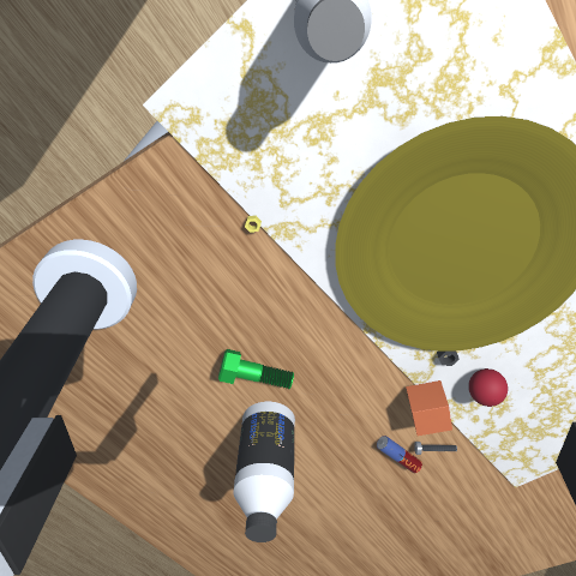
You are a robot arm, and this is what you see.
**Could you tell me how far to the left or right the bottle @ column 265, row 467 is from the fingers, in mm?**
left 46

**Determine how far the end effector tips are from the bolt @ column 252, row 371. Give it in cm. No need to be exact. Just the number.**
44

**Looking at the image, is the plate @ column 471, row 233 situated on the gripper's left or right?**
right

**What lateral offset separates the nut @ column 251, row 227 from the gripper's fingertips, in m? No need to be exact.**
left 0.06

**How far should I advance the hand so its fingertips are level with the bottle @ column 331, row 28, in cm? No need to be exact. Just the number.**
23

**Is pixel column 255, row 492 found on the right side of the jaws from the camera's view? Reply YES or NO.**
NO

